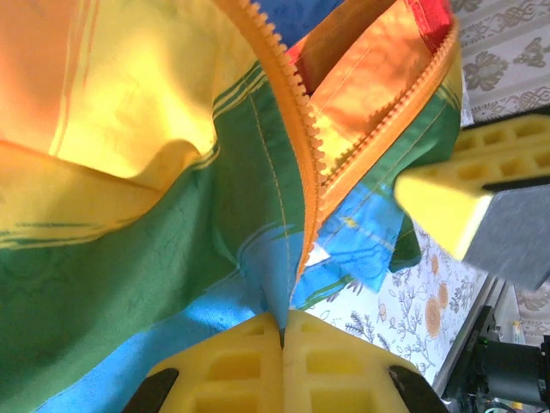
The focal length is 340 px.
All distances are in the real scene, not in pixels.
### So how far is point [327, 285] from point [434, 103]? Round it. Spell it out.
Five inches

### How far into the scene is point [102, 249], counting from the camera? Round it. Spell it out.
Four inches

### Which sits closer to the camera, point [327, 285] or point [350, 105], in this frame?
Point [350, 105]

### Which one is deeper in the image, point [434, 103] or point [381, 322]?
Point [381, 322]

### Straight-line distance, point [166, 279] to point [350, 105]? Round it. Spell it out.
Four inches

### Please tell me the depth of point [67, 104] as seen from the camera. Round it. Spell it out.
Four inches

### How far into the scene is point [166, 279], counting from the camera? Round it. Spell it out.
Four inches

